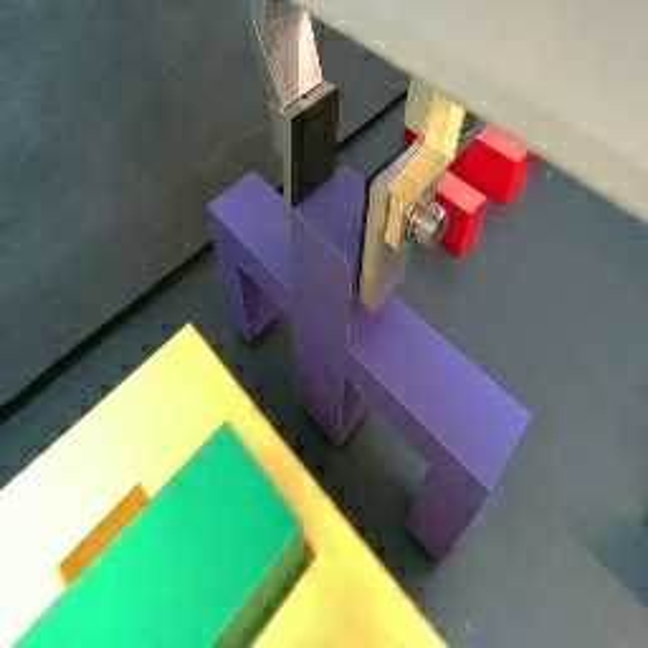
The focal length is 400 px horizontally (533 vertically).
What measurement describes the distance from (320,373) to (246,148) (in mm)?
157

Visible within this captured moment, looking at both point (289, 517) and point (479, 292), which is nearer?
point (289, 517)

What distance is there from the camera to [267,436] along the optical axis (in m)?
0.16

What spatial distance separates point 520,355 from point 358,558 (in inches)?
6.28

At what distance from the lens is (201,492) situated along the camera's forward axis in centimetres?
12.1

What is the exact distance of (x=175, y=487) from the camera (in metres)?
0.12

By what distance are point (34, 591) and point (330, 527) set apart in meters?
0.10

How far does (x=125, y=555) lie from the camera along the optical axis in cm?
11.2

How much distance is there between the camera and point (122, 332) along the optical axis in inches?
9.99

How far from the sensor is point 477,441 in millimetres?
150

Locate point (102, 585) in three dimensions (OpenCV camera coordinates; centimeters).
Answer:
(-5.9, 5.4, 10.8)

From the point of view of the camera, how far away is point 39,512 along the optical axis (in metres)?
0.15

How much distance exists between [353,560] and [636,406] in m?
0.19

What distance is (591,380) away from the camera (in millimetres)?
233

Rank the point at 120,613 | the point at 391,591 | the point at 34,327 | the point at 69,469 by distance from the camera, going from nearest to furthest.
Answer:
the point at 120,613, the point at 391,591, the point at 69,469, the point at 34,327

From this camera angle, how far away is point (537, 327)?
0.828ft

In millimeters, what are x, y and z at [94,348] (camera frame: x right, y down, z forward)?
(-140, 10, 248)

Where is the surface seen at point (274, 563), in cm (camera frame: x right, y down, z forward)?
(-1.2, 5.1, 11.3)

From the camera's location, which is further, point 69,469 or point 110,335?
point 110,335

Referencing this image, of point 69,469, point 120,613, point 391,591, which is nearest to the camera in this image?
point 120,613

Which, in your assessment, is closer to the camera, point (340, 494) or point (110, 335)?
point (340, 494)

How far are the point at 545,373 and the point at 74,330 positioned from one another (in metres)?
0.28

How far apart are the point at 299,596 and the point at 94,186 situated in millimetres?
214
